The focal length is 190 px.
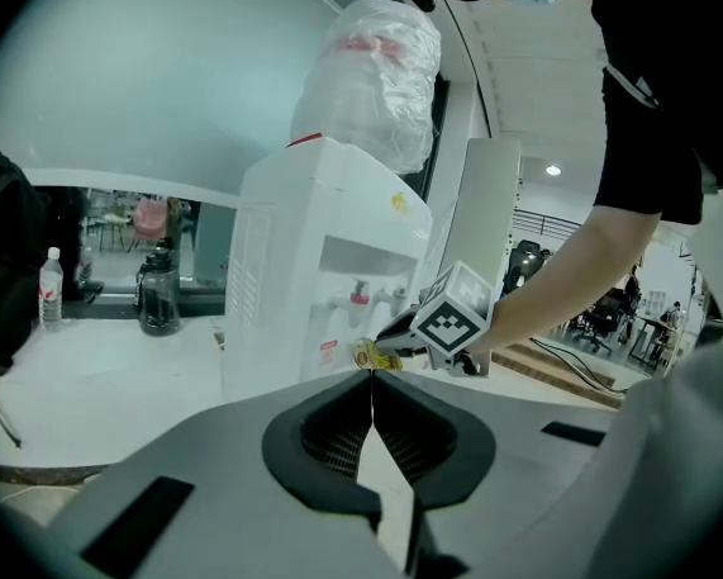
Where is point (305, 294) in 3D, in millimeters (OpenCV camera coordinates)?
(-60, 6, 203)

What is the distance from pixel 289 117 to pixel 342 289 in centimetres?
86.3

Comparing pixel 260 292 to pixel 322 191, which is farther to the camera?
pixel 260 292

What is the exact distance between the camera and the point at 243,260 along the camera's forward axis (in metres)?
0.29

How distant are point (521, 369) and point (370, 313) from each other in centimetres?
221.8

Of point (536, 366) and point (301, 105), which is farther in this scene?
point (536, 366)

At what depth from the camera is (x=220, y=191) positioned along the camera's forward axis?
57.1 centimetres

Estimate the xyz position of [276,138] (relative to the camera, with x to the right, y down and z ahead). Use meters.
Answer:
(-0.362, -0.624, 0.634)

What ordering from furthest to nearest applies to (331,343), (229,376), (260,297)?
(229,376), (331,343), (260,297)

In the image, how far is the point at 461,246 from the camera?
4.570 ft

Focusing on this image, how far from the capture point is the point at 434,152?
1.43m

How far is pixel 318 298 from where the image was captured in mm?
261

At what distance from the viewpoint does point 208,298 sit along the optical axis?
63.1 centimetres

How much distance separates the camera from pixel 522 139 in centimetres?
185.9

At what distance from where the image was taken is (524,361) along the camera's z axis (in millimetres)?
1604

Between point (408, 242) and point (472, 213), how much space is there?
4.518ft

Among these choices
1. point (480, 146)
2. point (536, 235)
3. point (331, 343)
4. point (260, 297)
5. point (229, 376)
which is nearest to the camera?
point (260, 297)

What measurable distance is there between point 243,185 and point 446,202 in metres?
1.56

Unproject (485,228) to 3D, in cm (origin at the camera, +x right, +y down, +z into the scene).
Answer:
(95.2, -46.2, 126.5)

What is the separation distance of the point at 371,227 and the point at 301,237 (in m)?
0.10

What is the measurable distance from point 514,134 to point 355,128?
3.55m

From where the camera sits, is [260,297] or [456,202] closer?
[260,297]

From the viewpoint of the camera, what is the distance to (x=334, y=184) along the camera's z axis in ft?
0.59
